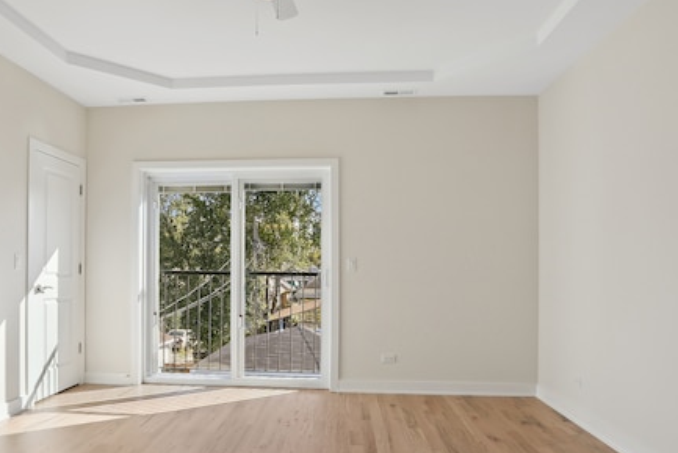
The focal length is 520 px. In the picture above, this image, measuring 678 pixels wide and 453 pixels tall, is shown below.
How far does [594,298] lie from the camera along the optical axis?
387 centimetres

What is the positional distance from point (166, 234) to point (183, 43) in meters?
2.02

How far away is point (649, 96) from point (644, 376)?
65.3 inches

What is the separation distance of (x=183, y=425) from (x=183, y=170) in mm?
2495

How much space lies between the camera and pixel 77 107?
4.91 meters

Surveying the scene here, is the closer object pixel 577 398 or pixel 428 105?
pixel 577 398

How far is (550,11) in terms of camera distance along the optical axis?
3.68m

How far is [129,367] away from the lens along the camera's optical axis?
4.86 meters

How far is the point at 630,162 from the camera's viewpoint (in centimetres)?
349

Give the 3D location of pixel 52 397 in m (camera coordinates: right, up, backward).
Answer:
(-2.54, -1.51, -4.30)

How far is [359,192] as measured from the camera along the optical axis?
16.3ft

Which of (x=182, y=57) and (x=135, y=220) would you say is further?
(x=135, y=220)

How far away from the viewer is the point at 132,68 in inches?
171

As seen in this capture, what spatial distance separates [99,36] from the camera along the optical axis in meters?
3.75

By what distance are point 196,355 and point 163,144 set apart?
2118 millimetres

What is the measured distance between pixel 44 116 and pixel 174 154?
3.86 feet

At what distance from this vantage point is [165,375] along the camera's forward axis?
4992mm

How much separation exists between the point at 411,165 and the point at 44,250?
11.0ft

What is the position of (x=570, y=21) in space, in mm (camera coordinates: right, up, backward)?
(1461, 1297, -3598)

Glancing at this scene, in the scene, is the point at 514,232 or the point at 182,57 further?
the point at 514,232

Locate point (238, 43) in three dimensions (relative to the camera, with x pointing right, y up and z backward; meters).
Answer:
(-0.76, 1.36, -3.95)
